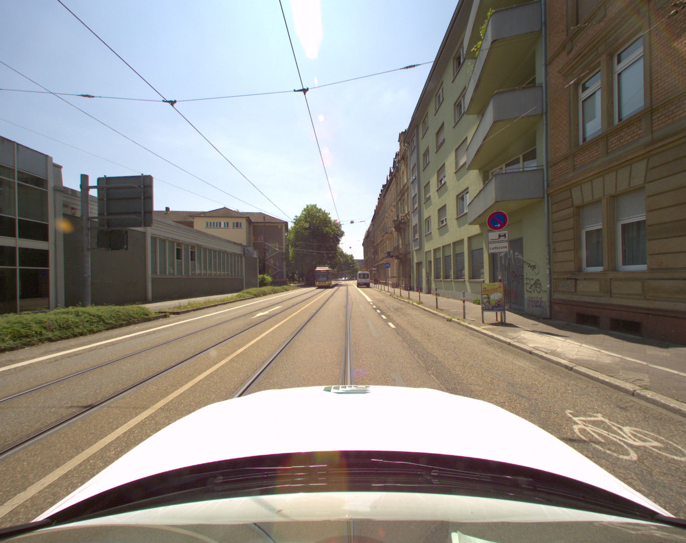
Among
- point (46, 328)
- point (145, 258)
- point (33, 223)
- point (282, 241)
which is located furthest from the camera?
point (282, 241)

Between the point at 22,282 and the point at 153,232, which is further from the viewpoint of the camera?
the point at 153,232

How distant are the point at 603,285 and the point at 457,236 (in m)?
10.1

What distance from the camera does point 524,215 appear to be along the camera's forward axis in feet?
35.0

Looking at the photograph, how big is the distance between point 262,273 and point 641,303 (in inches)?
1812

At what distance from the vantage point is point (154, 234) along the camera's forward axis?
19926mm

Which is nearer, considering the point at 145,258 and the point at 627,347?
the point at 627,347

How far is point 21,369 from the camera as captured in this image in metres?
5.13

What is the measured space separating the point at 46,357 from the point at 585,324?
1331 centimetres

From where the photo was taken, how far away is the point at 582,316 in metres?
8.15

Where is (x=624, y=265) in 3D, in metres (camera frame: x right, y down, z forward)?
(7.10, -0.15, 7.21)

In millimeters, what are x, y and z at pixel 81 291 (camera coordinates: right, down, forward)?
(-13143, 986, 14295)

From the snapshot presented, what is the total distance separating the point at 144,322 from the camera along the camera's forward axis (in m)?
11.3

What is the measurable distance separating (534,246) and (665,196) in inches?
166

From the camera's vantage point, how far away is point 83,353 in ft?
20.5

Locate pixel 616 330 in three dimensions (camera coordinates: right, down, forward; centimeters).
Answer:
(681, 146, 708)

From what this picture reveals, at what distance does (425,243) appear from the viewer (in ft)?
78.8

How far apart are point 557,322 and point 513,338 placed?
2786 millimetres

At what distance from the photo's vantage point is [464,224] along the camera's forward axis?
53.0 ft

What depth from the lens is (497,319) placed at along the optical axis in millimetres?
9735

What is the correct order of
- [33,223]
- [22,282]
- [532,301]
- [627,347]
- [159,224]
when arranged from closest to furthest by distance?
1. [627,347]
2. [532,301]
3. [22,282]
4. [33,223]
5. [159,224]

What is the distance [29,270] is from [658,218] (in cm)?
2192

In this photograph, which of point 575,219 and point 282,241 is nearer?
point 575,219
